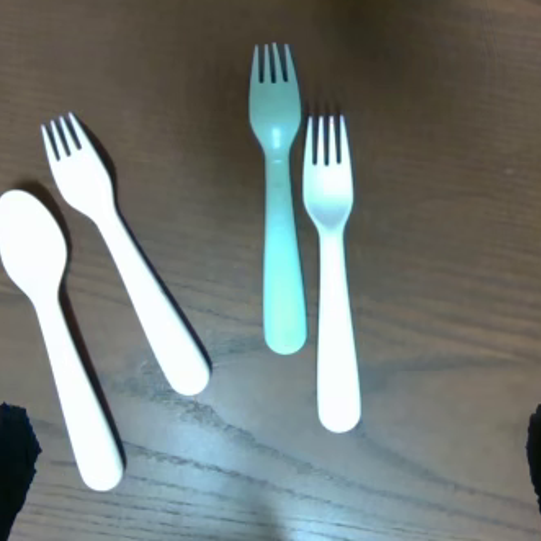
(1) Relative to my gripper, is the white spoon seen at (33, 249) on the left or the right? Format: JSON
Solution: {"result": "left"}
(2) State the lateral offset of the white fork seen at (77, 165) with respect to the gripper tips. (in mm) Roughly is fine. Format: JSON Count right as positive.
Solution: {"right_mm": -100}
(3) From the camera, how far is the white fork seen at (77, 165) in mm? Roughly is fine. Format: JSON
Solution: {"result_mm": 269}
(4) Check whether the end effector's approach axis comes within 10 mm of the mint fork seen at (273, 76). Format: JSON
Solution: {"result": false}
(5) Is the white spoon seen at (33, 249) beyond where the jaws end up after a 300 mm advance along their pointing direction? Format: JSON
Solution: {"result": false}
